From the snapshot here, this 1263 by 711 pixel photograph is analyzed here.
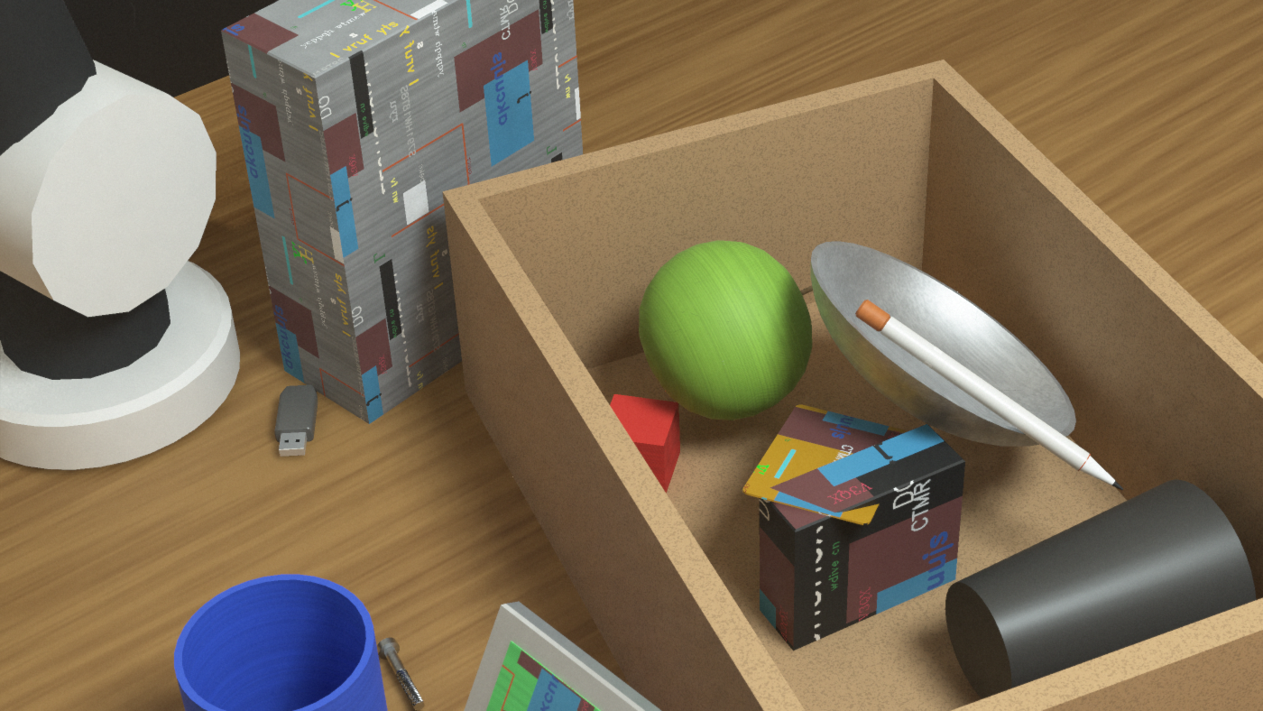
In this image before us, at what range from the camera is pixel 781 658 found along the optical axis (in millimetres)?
884

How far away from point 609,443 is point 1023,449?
0.251 metres

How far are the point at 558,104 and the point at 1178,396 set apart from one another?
33.2cm

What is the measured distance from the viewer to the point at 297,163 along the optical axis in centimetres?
93.8

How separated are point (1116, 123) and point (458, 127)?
0.420 meters

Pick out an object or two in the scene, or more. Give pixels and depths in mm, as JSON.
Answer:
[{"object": "bolt", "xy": [391, 654], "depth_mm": 889}, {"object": "plug", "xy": [296, 419], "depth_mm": 1008}]

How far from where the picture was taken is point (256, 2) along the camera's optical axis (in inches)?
49.58

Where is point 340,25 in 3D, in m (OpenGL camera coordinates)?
(-0.128, 0.145, -0.924)

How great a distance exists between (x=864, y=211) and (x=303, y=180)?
0.286 m

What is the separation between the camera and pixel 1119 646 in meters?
0.822

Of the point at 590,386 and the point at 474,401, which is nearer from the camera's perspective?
the point at 590,386

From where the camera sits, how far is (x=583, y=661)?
0.650 m

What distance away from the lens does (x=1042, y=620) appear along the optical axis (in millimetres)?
815

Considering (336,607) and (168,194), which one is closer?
(336,607)

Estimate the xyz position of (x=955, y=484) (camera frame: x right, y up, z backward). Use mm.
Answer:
(136, -54, -877)

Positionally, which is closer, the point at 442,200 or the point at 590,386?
the point at 590,386

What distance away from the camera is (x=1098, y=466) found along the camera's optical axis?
86.1 centimetres

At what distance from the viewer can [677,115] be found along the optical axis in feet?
3.998
